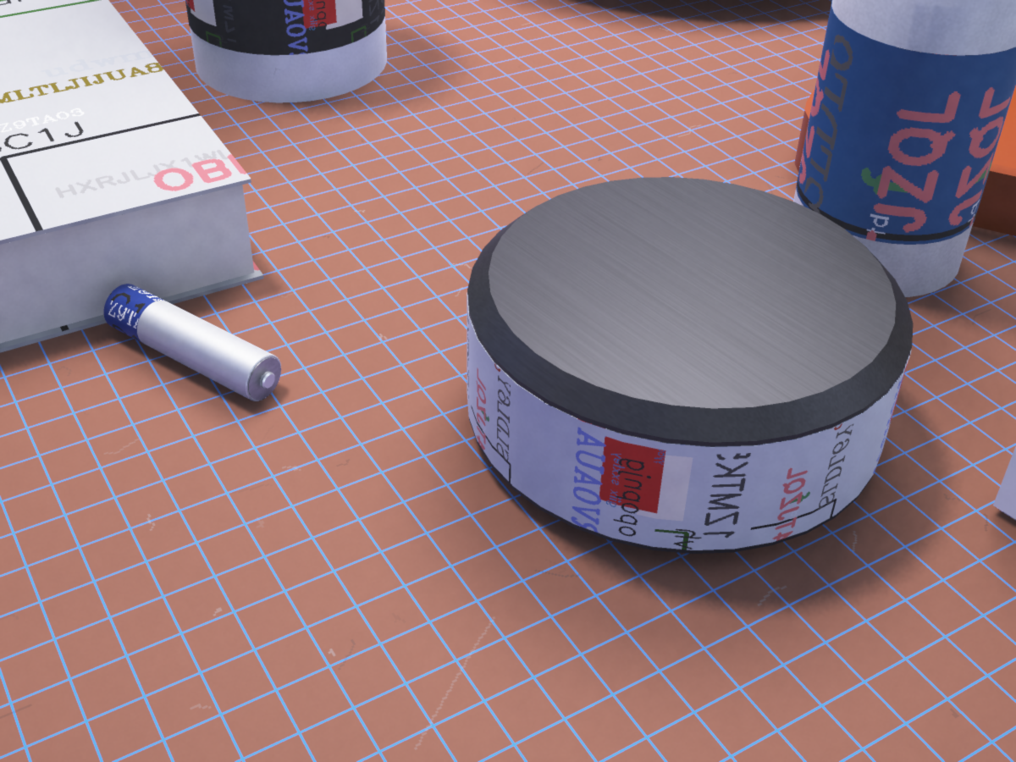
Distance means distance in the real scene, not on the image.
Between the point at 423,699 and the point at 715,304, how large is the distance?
8.9cm

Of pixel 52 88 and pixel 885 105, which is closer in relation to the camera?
pixel 885 105

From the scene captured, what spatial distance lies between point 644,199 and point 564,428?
6.7 cm

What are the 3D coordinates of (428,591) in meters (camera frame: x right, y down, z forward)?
(-0.014, 0.037, 0.216)

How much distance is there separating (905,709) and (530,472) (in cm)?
7.5

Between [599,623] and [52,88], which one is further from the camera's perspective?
[52,88]

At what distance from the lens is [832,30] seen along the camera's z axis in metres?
0.268

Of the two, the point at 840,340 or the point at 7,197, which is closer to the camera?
the point at 840,340

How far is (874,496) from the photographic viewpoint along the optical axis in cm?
23.7

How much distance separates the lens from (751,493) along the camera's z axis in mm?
210

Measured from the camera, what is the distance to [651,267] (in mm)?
234

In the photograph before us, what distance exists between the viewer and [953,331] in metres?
0.279

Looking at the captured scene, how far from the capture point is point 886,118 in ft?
0.863

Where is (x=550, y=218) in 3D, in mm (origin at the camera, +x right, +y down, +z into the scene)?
(9, -33, 248)

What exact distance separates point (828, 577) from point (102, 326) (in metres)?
0.166

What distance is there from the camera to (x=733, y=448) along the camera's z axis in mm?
203

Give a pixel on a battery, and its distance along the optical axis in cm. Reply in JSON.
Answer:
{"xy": [193, 342], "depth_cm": 25.5}

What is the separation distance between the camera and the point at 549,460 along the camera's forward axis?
217 mm
